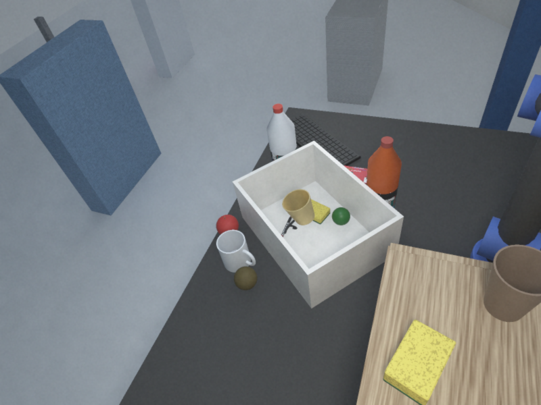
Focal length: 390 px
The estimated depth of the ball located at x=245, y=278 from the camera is 107 centimeters.
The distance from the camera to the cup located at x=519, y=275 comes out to 65 centimeters.
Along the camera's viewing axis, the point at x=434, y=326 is 66 centimeters out.
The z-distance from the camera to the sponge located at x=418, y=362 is 59 centimeters.
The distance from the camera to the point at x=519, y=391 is 58 centimeters.
